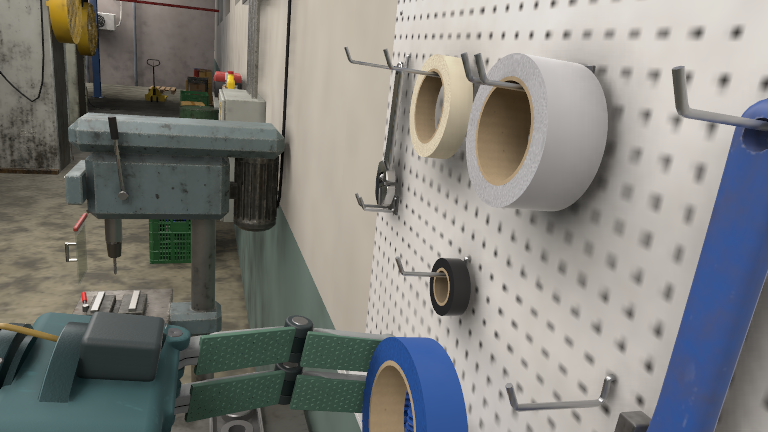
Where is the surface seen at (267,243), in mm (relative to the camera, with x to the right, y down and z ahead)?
(-577, 136, 2711)

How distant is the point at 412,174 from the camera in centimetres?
75.3

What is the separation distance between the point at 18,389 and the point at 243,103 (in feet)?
8.758

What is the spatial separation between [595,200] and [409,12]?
0.475 metres

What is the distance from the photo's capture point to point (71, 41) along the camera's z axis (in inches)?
276.25

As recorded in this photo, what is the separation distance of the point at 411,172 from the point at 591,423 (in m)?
0.429

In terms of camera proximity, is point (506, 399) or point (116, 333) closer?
point (116, 333)

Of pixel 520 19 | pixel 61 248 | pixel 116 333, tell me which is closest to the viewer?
pixel 116 333

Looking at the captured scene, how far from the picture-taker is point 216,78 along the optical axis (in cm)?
422.5

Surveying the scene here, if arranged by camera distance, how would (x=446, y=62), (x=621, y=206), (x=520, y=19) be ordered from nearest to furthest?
1. (x=621, y=206)
2. (x=520, y=19)
3. (x=446, y=62)

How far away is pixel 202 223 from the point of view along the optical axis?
6.660ft

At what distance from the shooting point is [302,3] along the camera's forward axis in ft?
5.806

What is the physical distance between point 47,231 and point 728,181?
5.924 meters

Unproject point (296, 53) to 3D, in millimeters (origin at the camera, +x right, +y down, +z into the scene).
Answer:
(-301, -558, 1880)

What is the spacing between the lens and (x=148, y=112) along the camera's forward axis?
13.605 metres

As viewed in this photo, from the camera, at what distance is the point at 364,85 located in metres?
1.071

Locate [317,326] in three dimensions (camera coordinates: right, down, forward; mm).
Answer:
(-182, 303, 1500)

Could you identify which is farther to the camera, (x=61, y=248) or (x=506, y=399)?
(x=61, y=248)

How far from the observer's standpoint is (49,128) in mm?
7022

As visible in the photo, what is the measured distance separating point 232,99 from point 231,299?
1912mm

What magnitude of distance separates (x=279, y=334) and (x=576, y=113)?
248 millimetres

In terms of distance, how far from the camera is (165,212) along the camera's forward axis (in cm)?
194.0

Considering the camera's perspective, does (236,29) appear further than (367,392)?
Yes
